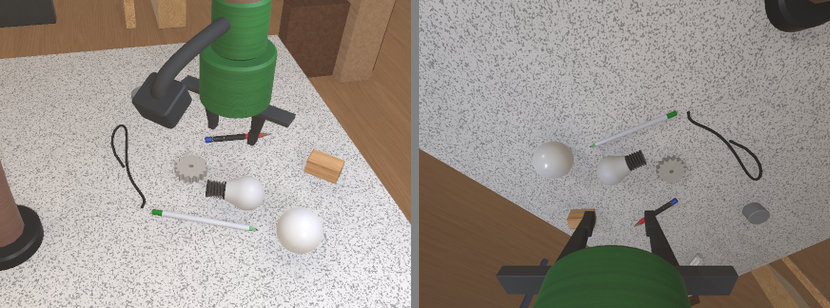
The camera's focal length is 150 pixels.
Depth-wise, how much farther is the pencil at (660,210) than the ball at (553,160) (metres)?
0.094 meters.
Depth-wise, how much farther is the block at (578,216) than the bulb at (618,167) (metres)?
0.069 meters.
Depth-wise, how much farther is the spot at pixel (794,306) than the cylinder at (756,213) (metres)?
1.005 meters.
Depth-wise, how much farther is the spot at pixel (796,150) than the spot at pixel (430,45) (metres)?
0.053 meters.
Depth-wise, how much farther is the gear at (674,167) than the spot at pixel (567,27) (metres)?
0.068 meters.
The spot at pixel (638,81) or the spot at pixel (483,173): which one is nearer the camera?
The spot at pixel (638,81).
